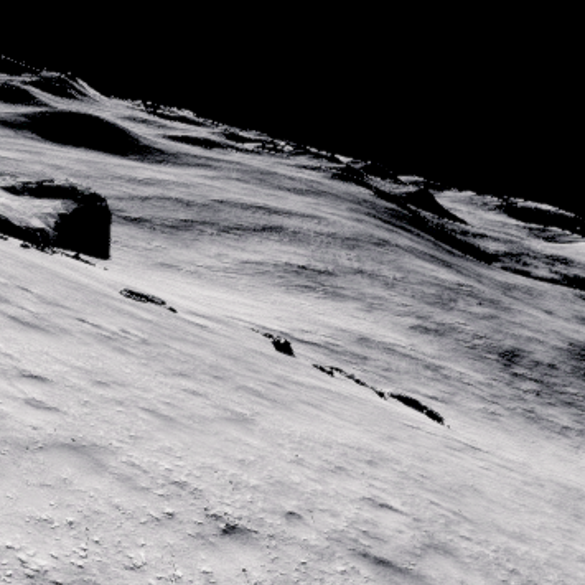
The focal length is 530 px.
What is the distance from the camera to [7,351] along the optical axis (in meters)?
8.48

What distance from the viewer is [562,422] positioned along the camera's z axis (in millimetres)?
36664

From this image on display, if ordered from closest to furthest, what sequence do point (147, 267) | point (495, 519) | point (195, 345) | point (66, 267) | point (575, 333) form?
point (495, 519) < point (195, 345) < point (66, 267) < point (147, 267) < point (575, 333)

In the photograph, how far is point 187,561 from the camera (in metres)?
5.28

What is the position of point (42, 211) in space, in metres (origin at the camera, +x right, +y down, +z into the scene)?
(-21.09, -6.78, 41.99)

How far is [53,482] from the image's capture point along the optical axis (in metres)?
5.43

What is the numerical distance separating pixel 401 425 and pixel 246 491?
9.40m

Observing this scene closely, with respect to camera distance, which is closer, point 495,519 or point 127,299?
point 495,519

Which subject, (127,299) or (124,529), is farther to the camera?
(127,299)

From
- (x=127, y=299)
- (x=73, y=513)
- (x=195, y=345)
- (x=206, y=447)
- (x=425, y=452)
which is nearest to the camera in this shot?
(x=73, y=513)

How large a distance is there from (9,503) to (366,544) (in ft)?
16.9

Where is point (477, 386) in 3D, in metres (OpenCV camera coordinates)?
(11.38, 6.18, 35.85)

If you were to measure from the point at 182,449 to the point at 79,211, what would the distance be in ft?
143

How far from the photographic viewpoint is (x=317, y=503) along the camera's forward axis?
8281 mm

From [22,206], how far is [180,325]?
30655 mm

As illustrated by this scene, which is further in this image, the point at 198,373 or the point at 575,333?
the point at 575,333

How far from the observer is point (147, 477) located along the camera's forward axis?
6.49 meters

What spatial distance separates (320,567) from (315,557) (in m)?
0.18

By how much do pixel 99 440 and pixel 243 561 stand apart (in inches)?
101

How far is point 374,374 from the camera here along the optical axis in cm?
2782

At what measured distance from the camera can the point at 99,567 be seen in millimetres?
4491

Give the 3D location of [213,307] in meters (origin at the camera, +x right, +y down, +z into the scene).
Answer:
(-4.66, 0.91, 29.82)

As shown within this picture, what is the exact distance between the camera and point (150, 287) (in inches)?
1100
